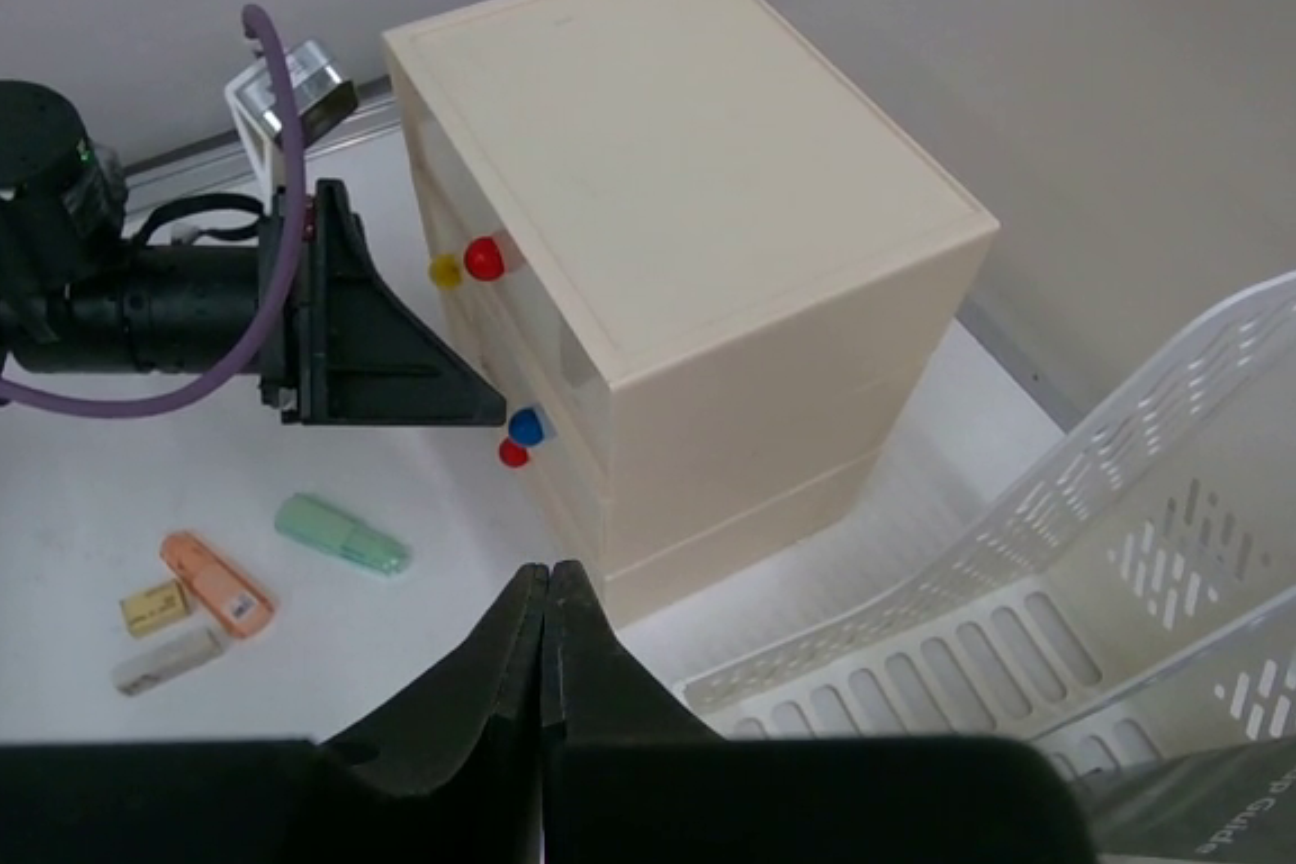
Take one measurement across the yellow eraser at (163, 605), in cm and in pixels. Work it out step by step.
Real size ≈ 3.6 cm
Edges: (124, 620), (185, 598)
Size in the image = sqrt((185 - 124)^2 + (620 - 598)^2) = 65 px
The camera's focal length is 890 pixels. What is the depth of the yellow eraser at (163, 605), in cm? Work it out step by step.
Depth = focal length * real size / size in the image = 890 * 3.6 / 65 = 49.3 cm
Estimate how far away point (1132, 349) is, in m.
0.53
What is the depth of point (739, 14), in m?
0.41
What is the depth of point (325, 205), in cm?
35.1
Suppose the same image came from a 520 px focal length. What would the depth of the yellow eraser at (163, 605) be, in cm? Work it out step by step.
Depth = focal length * real size / size in the image = 520 * 3.6 / 65 = 28.8 cm
